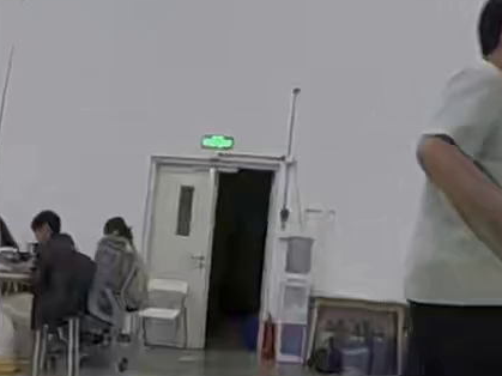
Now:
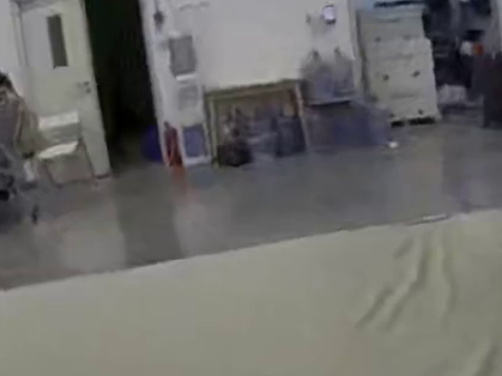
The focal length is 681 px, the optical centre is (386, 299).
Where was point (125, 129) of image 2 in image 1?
[227, 312]
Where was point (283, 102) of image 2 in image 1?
[385, 322]
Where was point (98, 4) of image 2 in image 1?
[231, 186]
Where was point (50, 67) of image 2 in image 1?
[172, 233]
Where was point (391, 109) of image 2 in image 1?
hidden
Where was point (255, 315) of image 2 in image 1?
out of view
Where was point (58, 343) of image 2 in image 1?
out of view
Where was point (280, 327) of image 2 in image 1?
out of view
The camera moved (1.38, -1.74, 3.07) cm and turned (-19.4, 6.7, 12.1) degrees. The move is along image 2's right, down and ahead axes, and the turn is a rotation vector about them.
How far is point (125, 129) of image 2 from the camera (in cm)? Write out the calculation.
In image 1: (227, 312)
Lens distortion: too large to triangulate
Depth: about 699.4 cm
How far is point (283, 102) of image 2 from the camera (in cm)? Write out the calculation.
In image 1: (385, 322)
Lens distortion: too large to triangulate
Depth: about 646.7 cm
